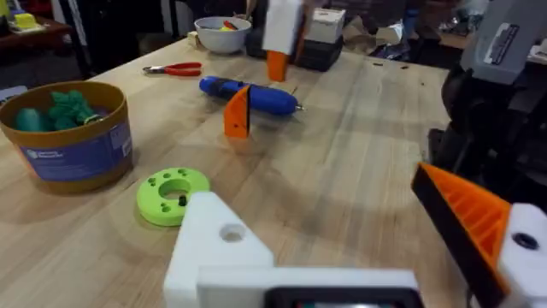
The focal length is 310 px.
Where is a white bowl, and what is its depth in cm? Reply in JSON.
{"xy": [223, 42], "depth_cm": 80.8}
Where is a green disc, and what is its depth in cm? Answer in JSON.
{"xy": [162, 210], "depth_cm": 35.9}
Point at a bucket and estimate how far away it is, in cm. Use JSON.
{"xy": [77, 158], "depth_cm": 35.8}
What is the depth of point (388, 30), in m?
1.528
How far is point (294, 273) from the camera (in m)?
0.104
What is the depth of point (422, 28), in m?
1.607
